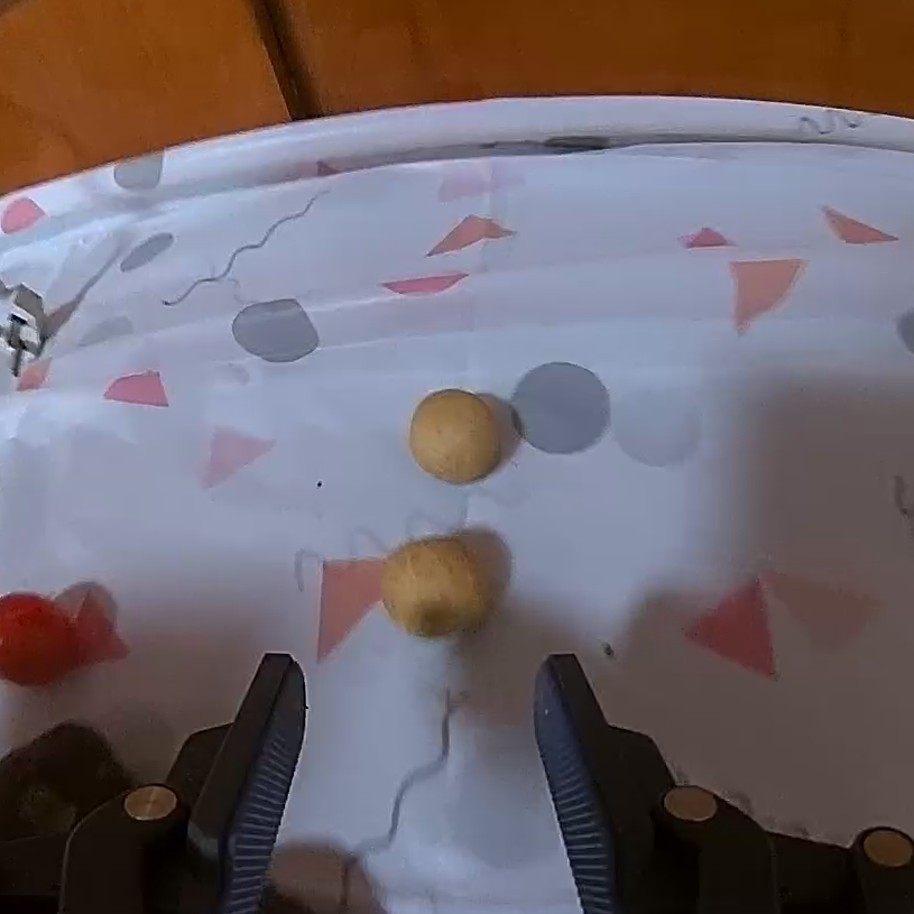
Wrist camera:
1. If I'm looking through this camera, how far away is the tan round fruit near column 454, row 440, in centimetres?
19.2 cm
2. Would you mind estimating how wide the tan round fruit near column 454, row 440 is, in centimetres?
2.6 cm
